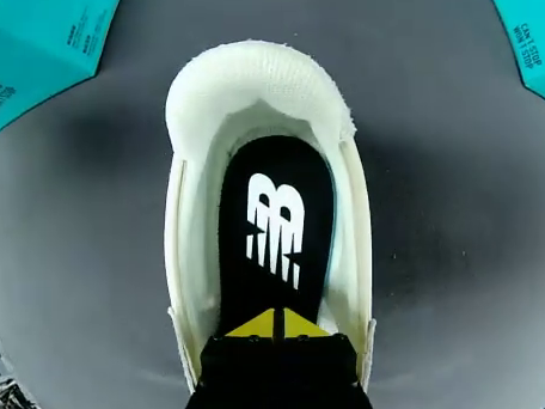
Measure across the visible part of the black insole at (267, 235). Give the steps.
Actual size ≈ 5.8 cm
Endpoints: (219, 235), (331, 236)
Size in the image = √((331 - 219)² + (236 - 235)²) = 112 px
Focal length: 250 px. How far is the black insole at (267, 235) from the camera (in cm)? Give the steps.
Distance from the camera = focal length · actual size / size in the image = 250 · 5.8 / 112 = 12.9 cm
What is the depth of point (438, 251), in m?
0.164
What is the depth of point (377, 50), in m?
0.145
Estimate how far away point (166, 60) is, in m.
0.152
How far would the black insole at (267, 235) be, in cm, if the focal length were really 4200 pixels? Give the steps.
Distance from the camera = focal length · actual size / size in the image = 4200 · 5.8 / 112 = 217.5 cm
